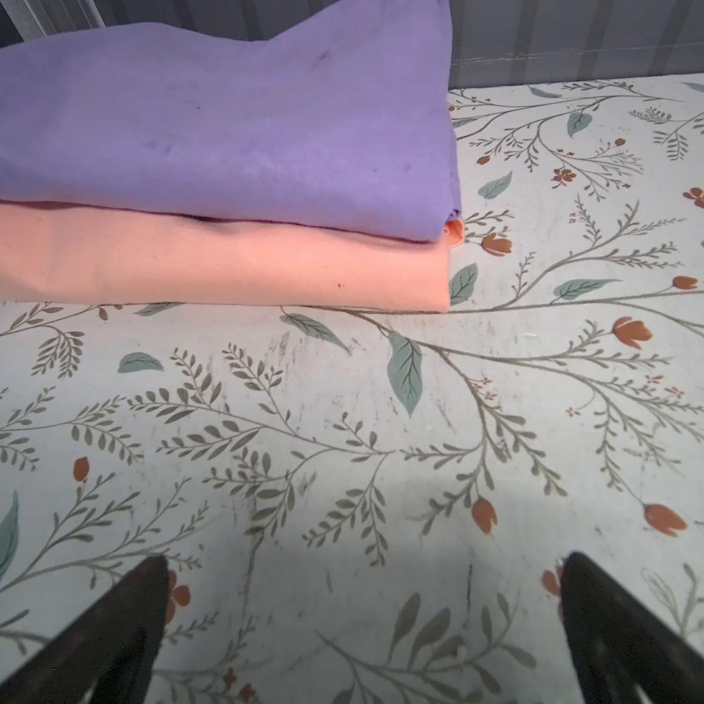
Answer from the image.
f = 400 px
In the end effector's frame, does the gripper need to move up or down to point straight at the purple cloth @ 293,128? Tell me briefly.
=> Move up.
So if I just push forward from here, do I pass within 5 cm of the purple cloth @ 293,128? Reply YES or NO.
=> NO
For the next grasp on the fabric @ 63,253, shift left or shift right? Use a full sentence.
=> For alignment with the fabric @ 63,253, the direction of travel is left.
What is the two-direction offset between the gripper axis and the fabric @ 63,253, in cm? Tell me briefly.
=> Shift 13.7 cm to the left and 4.4 cm up.
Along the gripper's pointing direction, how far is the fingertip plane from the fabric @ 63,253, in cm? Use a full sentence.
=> Along the gripper's pointing direction, the fabric @ 63,253 lies ahead of the fingertips by 12.4 cm.
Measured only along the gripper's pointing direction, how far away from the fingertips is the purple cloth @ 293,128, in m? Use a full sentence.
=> Counting only the direction the gripper points, the purple cloth @ 293,128 is ahead of the jaw tips by 0.122 m.
